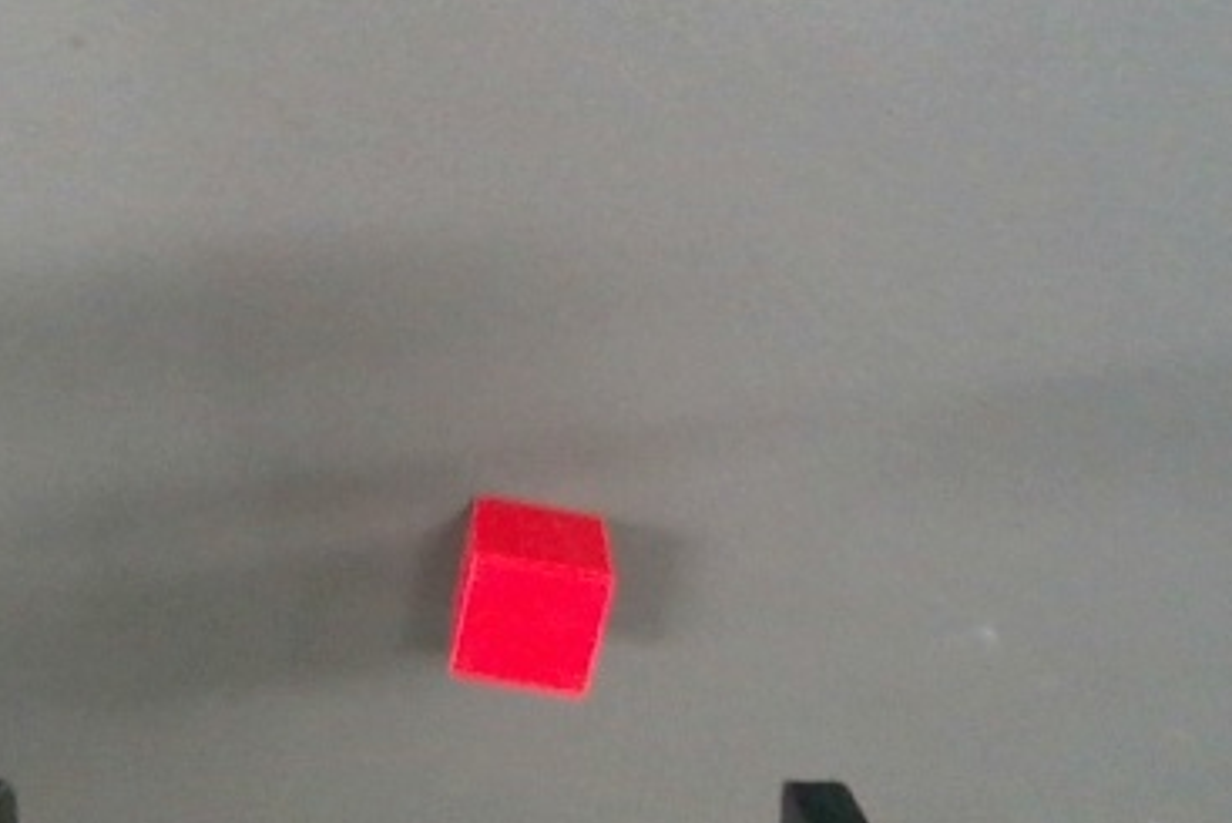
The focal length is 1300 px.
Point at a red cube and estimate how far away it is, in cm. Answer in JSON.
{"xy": [535, 586], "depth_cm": 32.0}
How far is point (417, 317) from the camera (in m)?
0.335
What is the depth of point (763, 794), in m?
0.378
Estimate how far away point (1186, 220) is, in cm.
32.3
